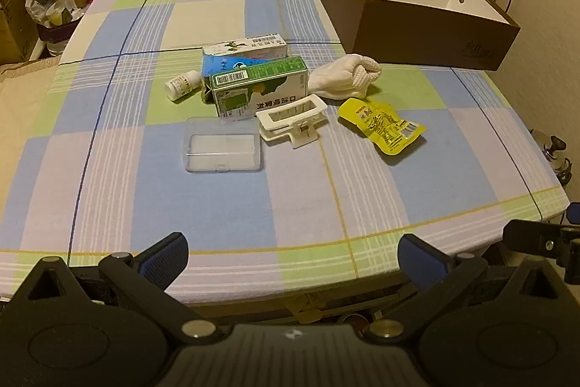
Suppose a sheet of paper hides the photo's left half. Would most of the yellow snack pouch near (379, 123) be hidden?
no
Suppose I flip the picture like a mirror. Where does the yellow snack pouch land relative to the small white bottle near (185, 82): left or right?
left
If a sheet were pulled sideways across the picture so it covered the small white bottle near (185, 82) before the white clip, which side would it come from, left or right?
left
